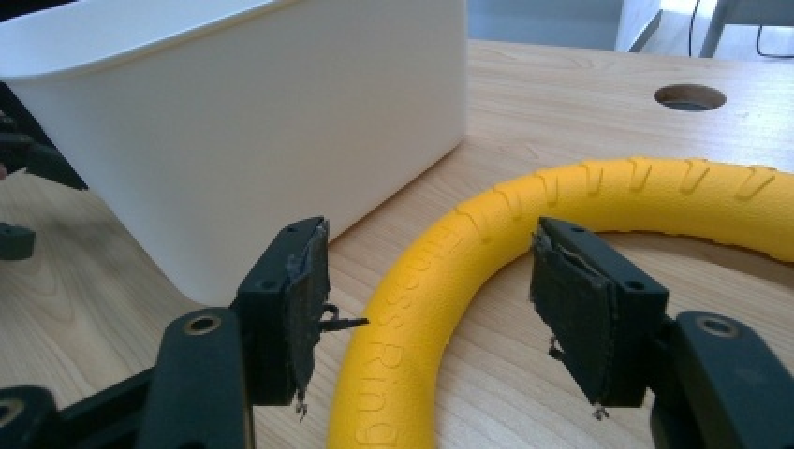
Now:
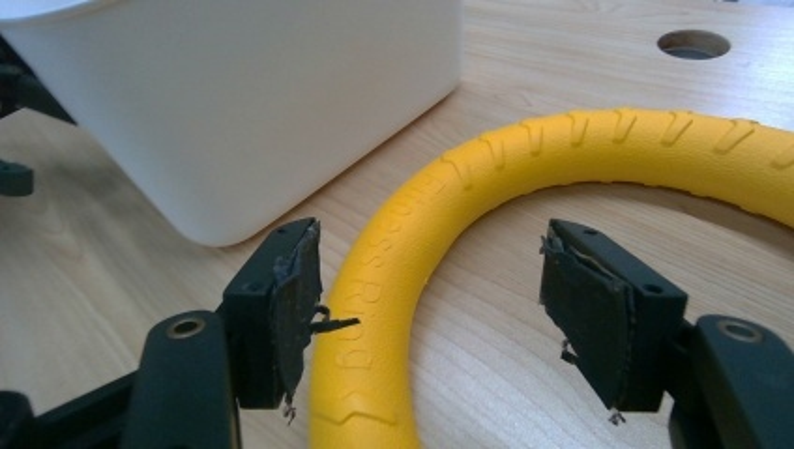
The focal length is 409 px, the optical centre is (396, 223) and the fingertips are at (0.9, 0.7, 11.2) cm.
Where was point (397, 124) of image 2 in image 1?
[406, 177]
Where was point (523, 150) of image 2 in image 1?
[539, 201]
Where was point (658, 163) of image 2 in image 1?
[677, 211]
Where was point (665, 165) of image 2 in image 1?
[685, 213]
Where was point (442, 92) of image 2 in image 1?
[449, 145]
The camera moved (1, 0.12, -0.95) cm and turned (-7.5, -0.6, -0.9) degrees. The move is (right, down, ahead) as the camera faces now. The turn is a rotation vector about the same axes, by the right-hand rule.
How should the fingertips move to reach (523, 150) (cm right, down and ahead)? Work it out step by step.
In image 1: (539, 201)
Lens distortion: small
Without the rotation = (539, 201) rotated by (7.5, 0.6, 0.9) degrees = (547, 149)
Parallax in x = 547 - 523 = 24 px
Pixels from centre = 547 - 396 = 151 px
Depth = (focal length * move right - pixels from centre * move ahead) / parallax = (409 * 1 - 151 * (-0.95)) / 24 = (409 - (-143.45)) / 24 = 552.45 / 24 = 23.0 cm
Right of the camera = (x - centre x) * depth / focal length = (523 - 396) * 23.0 / 409 = 7.1 cm
Down from the camera = (y - centre y) * depth / focal length = (150 - 223) * 23.0 / 409 = -4.1 cm
Offset = (right, down, depth) - fingertips = (7.1, -4.1, 23.0) - (0.9, 0.7, 11.2) = (6.2, -4.8, 11.8) cm
If I closed now, would that point be between the fingertips? no
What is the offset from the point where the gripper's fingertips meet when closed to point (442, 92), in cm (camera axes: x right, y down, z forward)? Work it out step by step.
In image 1: (449, 145)
Lens distortion: small
Without the rotation = (449, 145) rotated by (7.5, 0.6, 0.9) degrees = (457, 89)
Parallax in x = 457 - 442 = 15 px
Pixels from centre = 457 - 396 = 61 px
Depth = (focal length * move right - pixels from centre * move ahead) / parallax = (409 * 1 - 61 * (-0.95)) / 15 = (409 - (-57.95)) / 15 = 466.95 / 15 = 31.1 cm
Right of the camera ~ 3.6 cm
Down from the camera ~ -10.1 cm
Offset = (right, down, depth) - fingertips = (3.6, -10.1, 31.1) - (0.9, 0.7, 11.2) = (2.7, -10.8, 19.9) cm
If I closed now, would that point be between the fingertips? no
